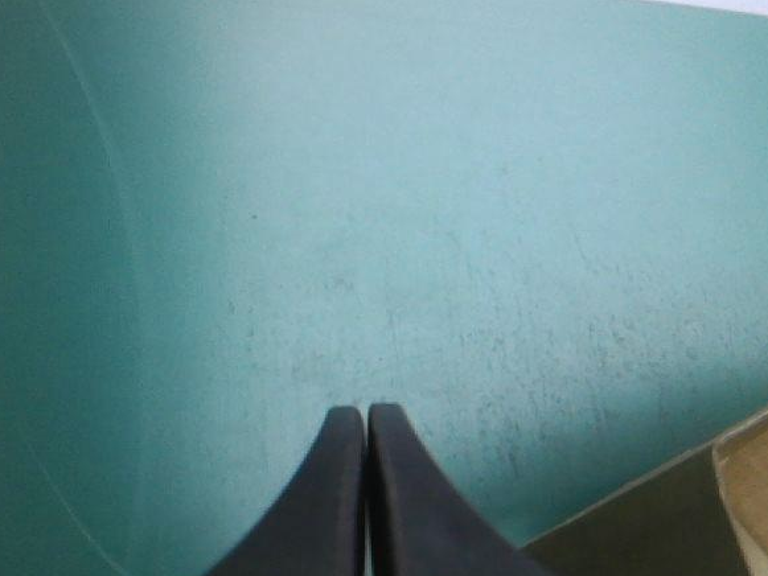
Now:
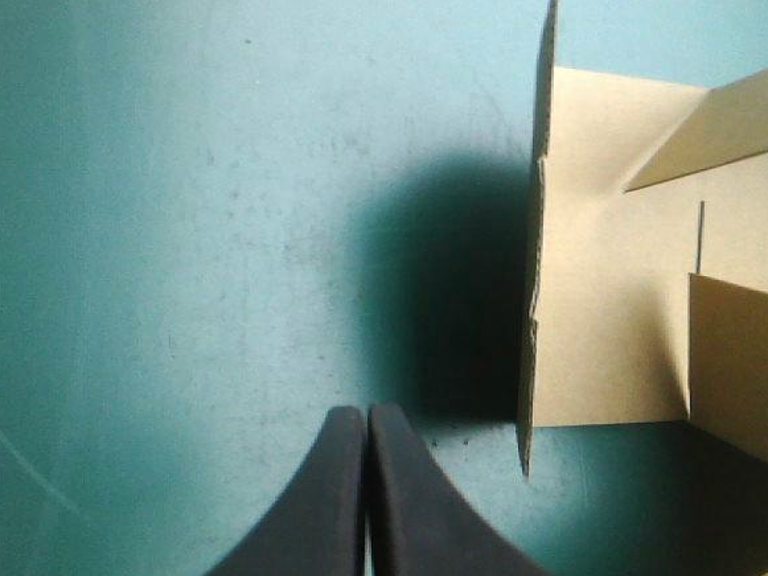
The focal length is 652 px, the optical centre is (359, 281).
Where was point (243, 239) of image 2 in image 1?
[260, 366]
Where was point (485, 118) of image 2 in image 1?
[448, 246]
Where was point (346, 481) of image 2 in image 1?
on the gripper
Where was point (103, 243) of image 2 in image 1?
[155, 381]
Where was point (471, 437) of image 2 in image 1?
hidden
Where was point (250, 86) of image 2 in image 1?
[259, 247]
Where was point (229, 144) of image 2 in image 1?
[245, 293]
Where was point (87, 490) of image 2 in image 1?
[152, 575]
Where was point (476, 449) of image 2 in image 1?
hidden
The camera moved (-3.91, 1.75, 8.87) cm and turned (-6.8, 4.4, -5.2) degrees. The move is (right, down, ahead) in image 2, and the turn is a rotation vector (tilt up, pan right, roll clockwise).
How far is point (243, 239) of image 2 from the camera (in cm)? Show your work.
Same point in image 1: (260, 366)
Lens distortion: small
Corrected for the turn = (260, 366) rotated by (6.8, -4.4, 5.2) degrees = (205, 277)
Parallax in x = 205 - 243 = -38 px
Pixels from centre = 205 - 359 = -154 px
Depth = (focal length * move right - pixels from centre * move ahead) / parallax = (652 * (-3.91) - (-154) * 8.87) / (-38) = (-2549.32 - (-1365.98)) / (-38) = -1183.34 / (-38) = 31.1 cm
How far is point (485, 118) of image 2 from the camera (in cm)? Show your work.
Same point in image 1: (448, 246)
Lens distortion: small
Corrected for the turn = (448, 246) rotated by (6.8, -4.4, 5.2) degrees = (405, 174)
Parallax in x = 405 - 485 = -80 px
Pixels from centre = 405 - 359 = 46 px
Depth = (focal length * move right - pixels from centre * move ahead) / parallax = (652 * (-3.91) - 46 * 8.87) / (-80) = (-2549.32 - 408.02) / (-80) = -2957.34 / (-80) = 37.0 cm
